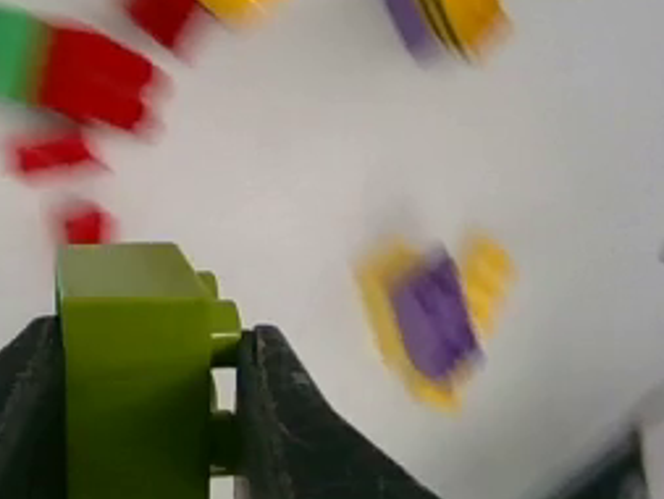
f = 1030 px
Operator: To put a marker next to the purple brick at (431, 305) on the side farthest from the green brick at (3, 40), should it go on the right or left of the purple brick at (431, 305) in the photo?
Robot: right
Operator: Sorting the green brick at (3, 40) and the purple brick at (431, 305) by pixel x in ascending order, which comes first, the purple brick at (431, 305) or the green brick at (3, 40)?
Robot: the green brick
